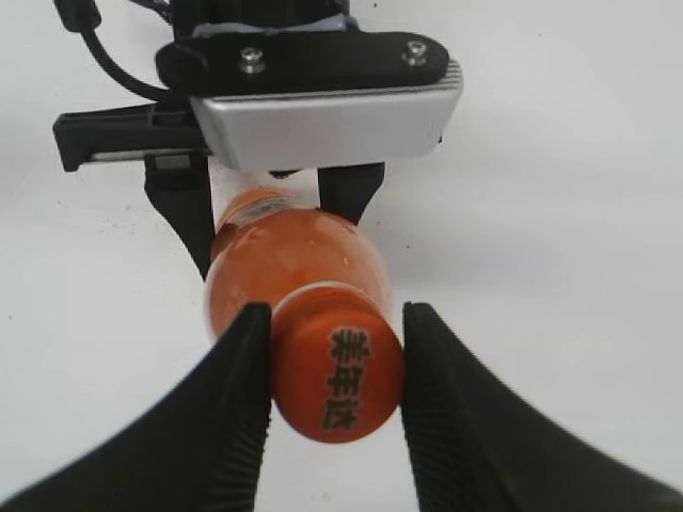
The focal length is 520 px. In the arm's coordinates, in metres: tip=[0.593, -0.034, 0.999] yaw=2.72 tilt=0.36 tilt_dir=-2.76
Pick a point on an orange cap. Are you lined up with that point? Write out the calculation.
Orange cap: pixel (339, 376)
Going straight down, the gripper lands at: (338, 346)
Gap right in the picture ≈ -0.004 m
Gap up in the picture ≈ 0.002 m
Picture right, in the arm's axes = (cos(yaw), sin(yaw)) = (cos(2.72), sin(2.72)) = (-0.912, 0.409)
Picture up, in the arm's axes = (-sin(yaw), cos(yaw)) = (-0.409, -0.912)
Move = gap right × picture right + gap up × picture up = -0.004 × (-0.912, 0.409) + 0.002 × (-0.409, -0.912) = (0.003, -0.003) m
New position = tip + move = (0.593, -0.034) + (0.003, -0.003) = (0.596, -0.037) m
Length of the move = √(0.003² + (-0.003)²) = 0.004 m
Lined up (within 0.02 m)? 0.004 < 0.02, so yes
